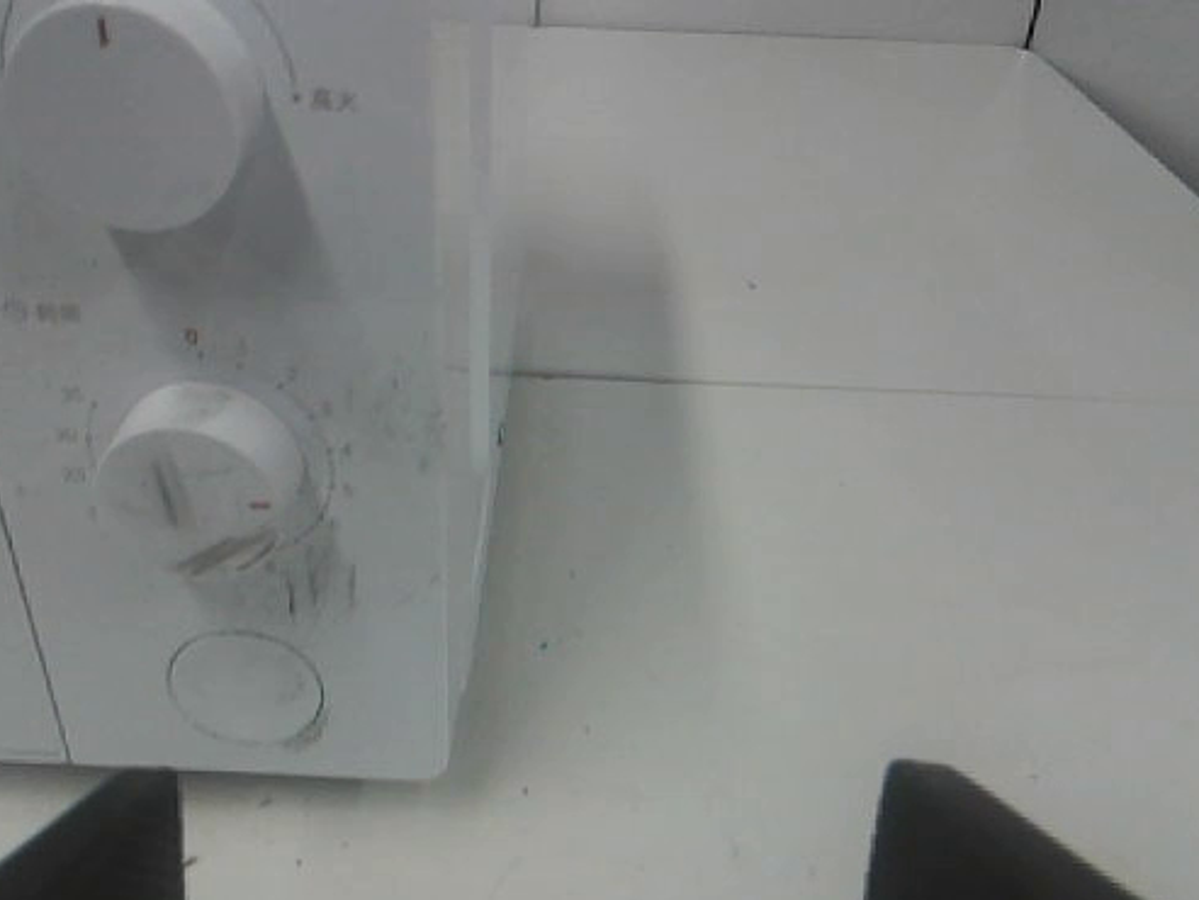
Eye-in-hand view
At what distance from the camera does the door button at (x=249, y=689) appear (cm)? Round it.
Approximately 28 cm
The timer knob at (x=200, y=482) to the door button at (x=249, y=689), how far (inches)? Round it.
Approximately 3 in
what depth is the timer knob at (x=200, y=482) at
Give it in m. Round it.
Approximately 0.23 m
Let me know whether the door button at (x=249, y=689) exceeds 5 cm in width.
No
